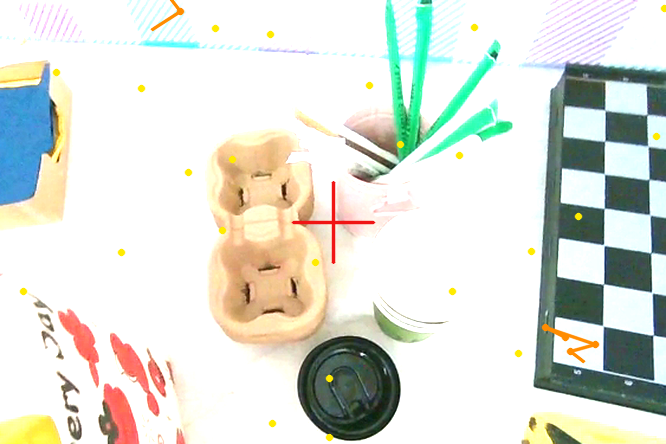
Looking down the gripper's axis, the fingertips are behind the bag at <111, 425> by 131 millimeters.
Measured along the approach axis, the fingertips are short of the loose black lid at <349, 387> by 266 millimeters.
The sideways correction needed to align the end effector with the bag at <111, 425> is 102 millimeters left.
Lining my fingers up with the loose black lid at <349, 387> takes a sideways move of 59 millimeters right.
